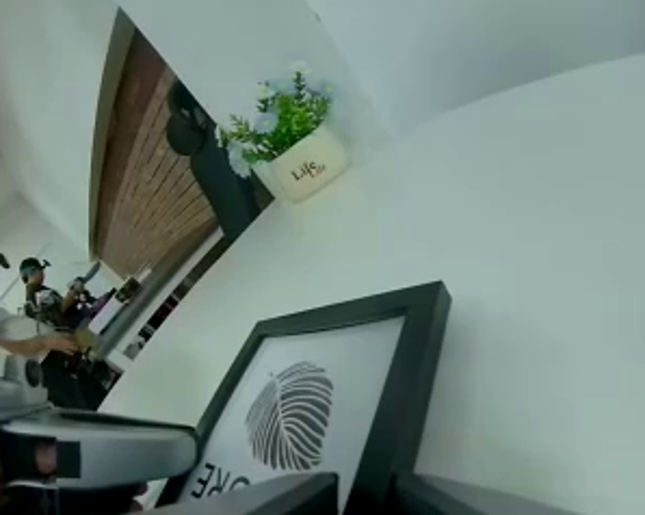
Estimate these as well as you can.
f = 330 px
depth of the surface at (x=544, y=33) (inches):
12.8
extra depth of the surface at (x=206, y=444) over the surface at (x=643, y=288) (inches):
2.9
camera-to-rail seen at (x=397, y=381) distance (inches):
4.7
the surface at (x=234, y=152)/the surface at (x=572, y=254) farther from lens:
surface at (x=234, y=152)
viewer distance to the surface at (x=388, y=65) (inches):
18.7
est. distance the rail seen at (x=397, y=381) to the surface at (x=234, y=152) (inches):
18.6
